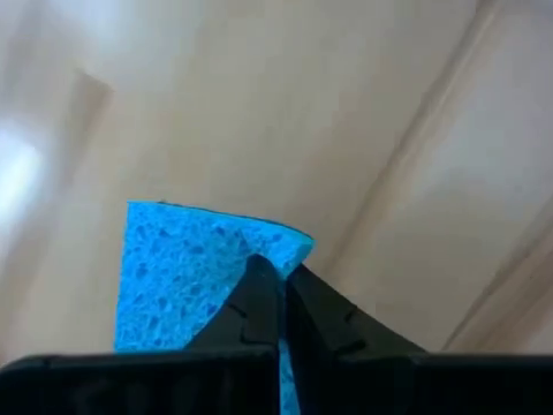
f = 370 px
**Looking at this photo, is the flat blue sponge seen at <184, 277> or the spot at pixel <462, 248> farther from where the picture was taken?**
spot at pixel <462, 248>

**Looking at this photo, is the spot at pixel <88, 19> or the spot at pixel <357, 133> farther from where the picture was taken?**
spot at pixel <88, 19>

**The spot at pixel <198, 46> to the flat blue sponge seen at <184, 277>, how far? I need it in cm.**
11.6

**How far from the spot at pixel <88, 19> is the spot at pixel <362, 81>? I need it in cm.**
14.8

